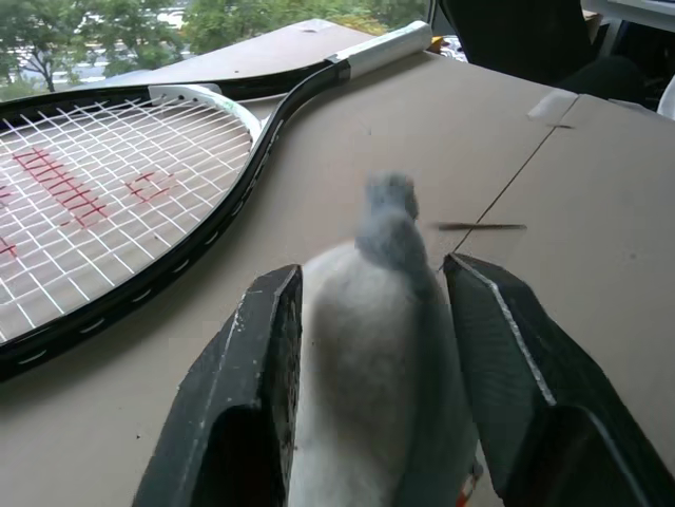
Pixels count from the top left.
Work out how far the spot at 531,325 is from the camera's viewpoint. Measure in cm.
The estimated depth of the spot at 531,325 from the camera is 6.7 centimetres.
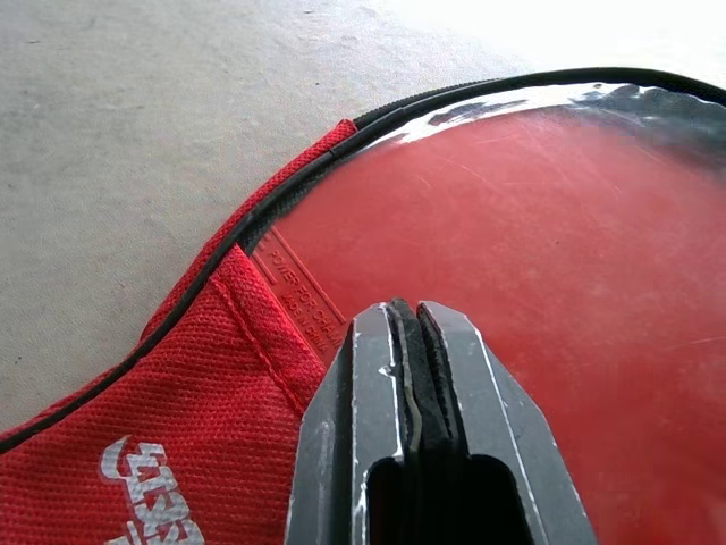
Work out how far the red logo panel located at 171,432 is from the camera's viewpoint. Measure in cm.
The estimated depth of the red logo panel located at 171,432 from the camera is 9.6 centimetres.
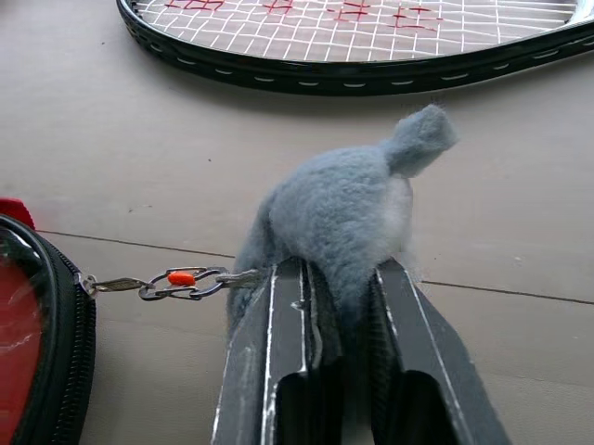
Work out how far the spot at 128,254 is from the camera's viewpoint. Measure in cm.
The estimated depth of the spot at 128,254 from the camera is 14.9 centimetres.
